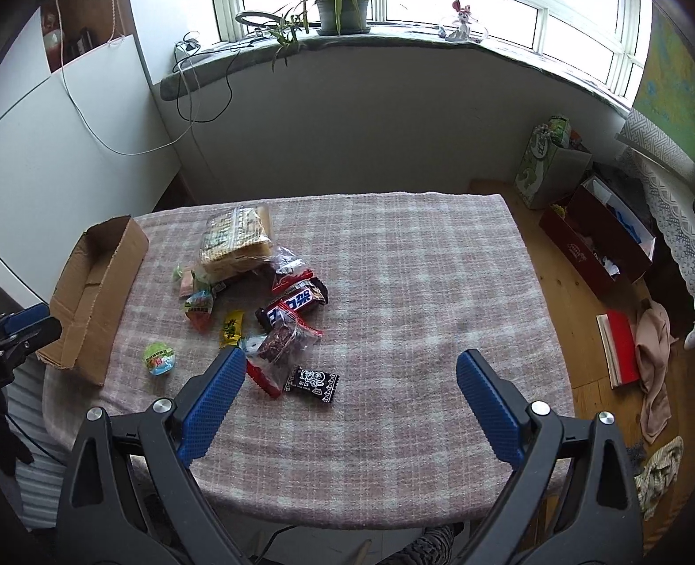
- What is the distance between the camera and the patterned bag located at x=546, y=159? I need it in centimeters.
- 55.5 cm
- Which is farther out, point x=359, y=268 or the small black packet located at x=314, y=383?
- Point x=359, y=268
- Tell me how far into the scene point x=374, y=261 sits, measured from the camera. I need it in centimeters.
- 32.2 cm
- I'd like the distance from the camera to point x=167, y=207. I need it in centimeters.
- 76.4 cm
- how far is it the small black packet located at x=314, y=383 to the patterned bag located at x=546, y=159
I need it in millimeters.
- 800 mm
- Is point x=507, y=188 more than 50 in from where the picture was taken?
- No
